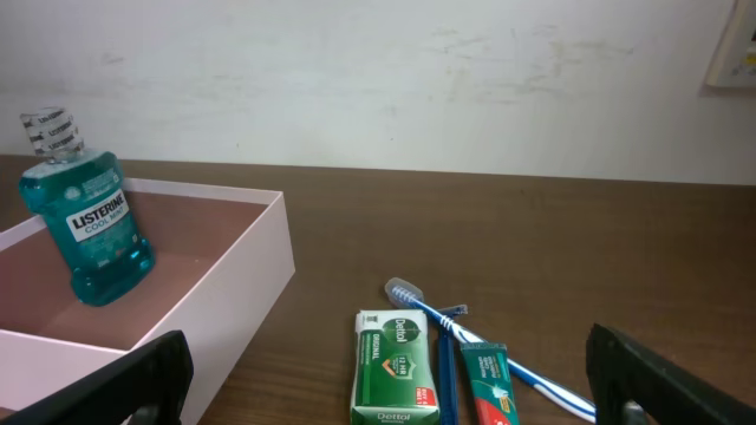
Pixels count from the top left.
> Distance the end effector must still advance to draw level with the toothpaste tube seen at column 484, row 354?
0.140 metres
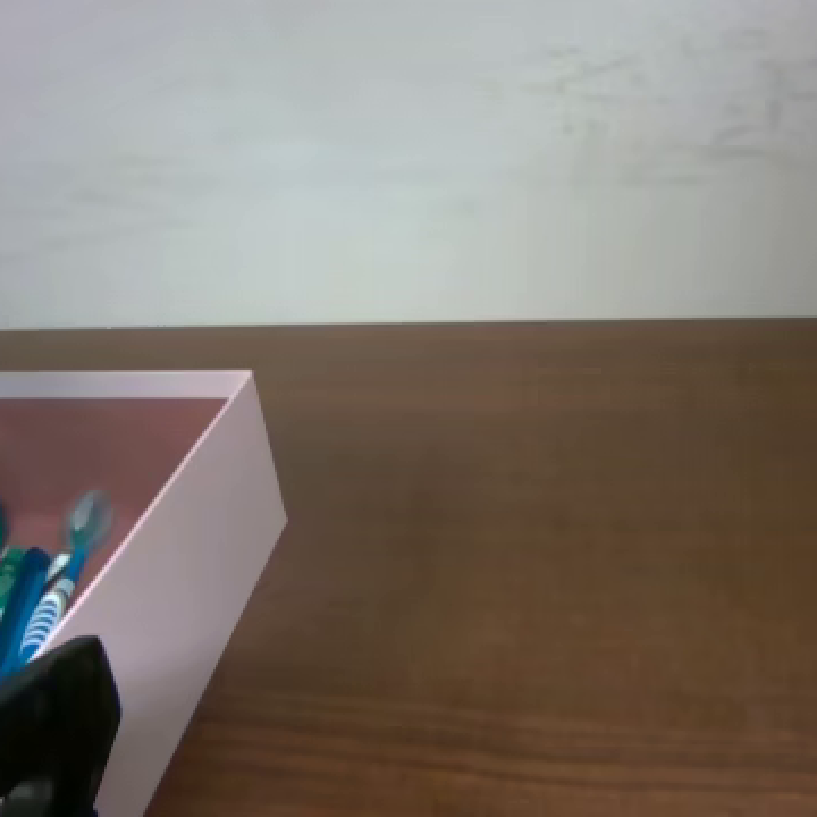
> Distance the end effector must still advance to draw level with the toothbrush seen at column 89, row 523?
0.258 metres
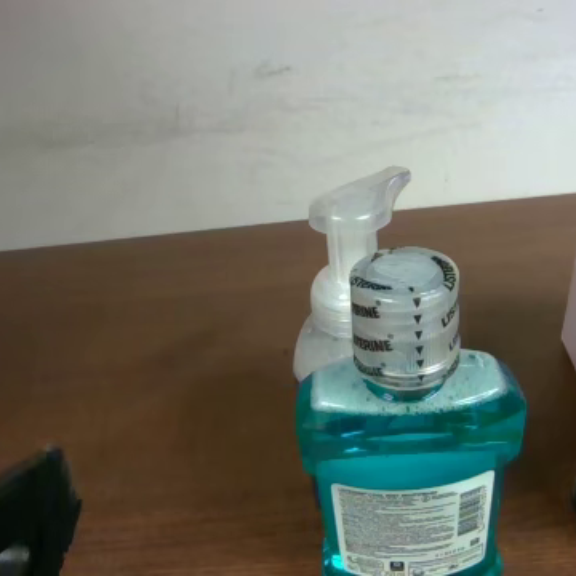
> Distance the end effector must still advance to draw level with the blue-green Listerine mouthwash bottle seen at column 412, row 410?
0.053 metres
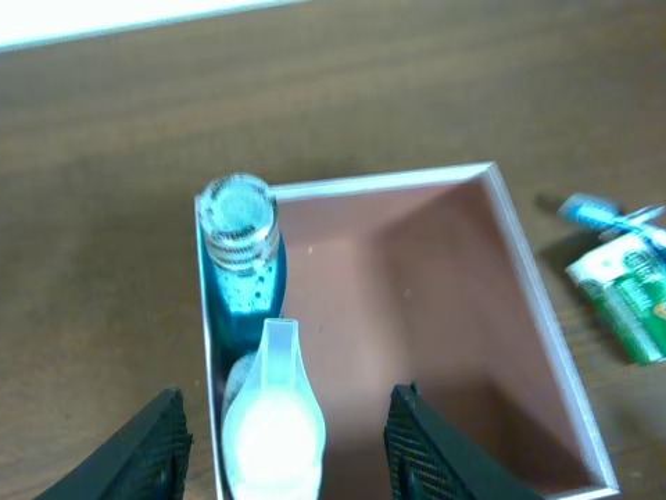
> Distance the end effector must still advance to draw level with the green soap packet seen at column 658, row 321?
0.193 metres
